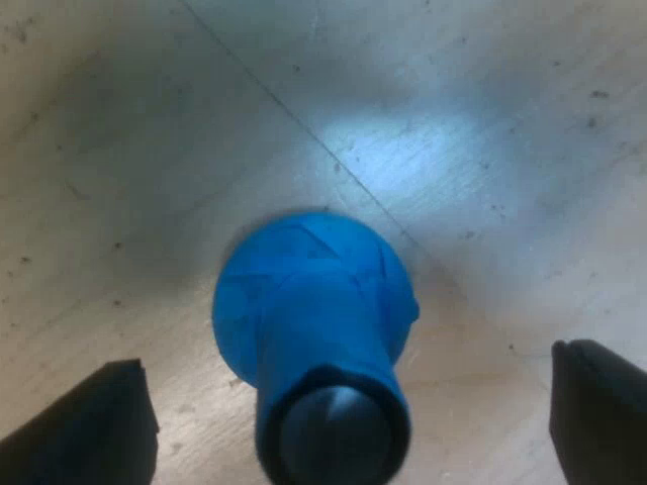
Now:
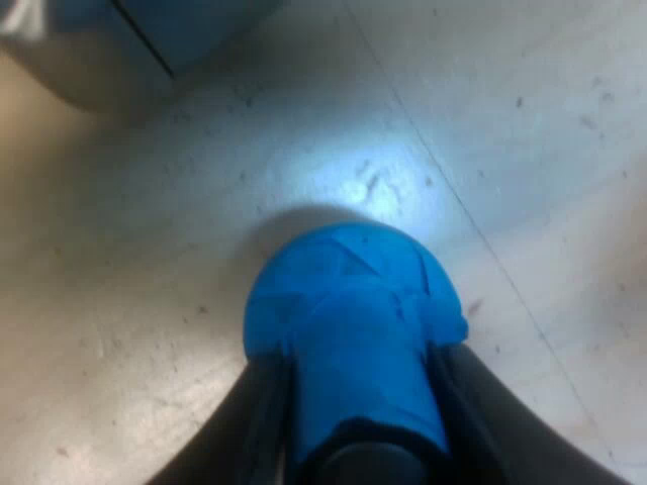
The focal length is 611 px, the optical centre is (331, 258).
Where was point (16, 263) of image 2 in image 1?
out of view
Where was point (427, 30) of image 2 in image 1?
out of view
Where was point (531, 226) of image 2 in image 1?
[358, 101]
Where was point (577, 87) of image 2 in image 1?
out of view
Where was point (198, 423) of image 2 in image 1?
[39, 370]
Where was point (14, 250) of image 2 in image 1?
out of view
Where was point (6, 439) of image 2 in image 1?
out of view
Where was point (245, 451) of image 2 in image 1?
on the gripper
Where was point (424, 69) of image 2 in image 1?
out of view
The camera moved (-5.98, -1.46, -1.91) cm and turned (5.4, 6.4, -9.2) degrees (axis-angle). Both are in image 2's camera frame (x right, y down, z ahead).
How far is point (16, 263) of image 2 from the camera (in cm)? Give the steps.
In image 1: out of view, so can't triangulate
Depth: about 14.9 cm
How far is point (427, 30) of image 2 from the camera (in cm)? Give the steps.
In image 1: out of view, so can't triangulate
Depth: about 15.5 cm
